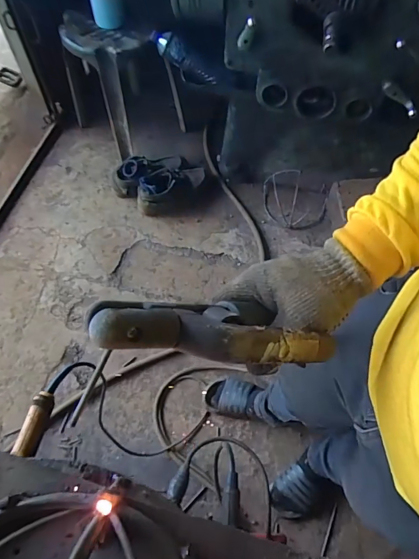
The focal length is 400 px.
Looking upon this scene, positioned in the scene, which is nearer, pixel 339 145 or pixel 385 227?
pixel 385 227

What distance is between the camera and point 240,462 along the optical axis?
107.9cm

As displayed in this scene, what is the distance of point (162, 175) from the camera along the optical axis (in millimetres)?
1351

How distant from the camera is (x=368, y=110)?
104.4 centimetres

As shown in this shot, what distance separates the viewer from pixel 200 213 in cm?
140.5

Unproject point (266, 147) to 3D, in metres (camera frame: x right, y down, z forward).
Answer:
(0.203, -0.469, 1.384)

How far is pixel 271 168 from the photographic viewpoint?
1.427 m

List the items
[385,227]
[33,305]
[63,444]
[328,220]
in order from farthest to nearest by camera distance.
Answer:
[328,220] > [33,305] > [63,444] > [385,227]

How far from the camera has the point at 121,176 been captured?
1.358 m

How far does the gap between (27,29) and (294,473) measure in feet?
4.945

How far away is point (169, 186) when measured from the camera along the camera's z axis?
1339 mm

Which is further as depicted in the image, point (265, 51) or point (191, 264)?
point (191, 264)

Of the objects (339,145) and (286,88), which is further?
(339,145)

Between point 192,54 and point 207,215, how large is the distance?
508 mm

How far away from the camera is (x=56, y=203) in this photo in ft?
4.604

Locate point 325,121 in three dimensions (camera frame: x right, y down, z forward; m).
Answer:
(0.339, -0.465, 1.134)

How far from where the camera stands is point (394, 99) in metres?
0.976

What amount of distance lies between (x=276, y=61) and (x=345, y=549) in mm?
1257

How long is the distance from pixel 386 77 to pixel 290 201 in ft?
1.869

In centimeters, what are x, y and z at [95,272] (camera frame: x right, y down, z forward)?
(-37.3, -2.5, 130.8)

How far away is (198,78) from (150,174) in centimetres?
34.3

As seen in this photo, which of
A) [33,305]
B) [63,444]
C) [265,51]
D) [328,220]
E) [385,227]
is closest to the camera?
[385,227]

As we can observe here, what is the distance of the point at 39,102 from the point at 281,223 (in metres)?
1.004
